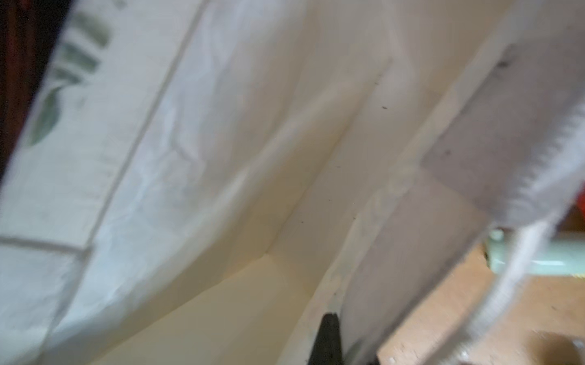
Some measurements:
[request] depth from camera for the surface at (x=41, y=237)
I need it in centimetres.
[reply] 9.8
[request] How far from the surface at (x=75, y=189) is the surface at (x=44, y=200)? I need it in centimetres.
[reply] 0.7
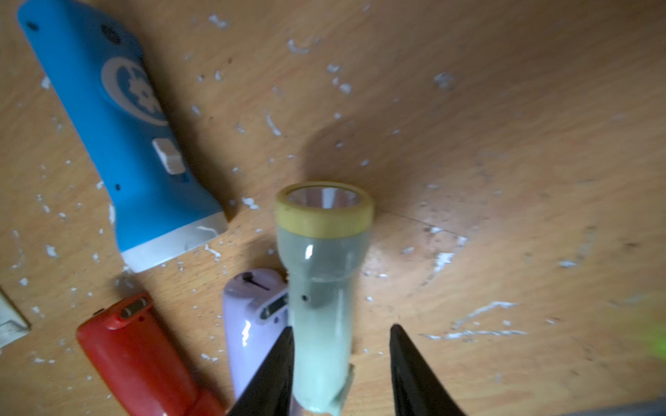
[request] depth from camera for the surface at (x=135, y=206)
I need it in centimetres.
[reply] 10.7
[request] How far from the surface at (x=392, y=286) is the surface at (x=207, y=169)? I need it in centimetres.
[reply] 13.1
